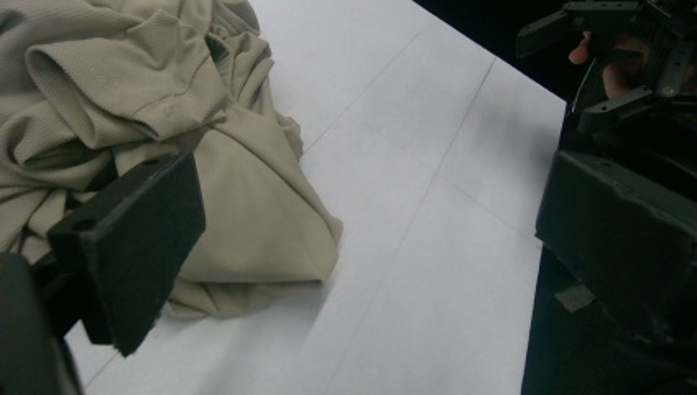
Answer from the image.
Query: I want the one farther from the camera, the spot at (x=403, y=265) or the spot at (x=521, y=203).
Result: the spot at (x=521, y=203)
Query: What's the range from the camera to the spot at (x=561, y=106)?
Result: 44.2 cm
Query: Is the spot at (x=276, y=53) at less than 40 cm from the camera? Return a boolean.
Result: true
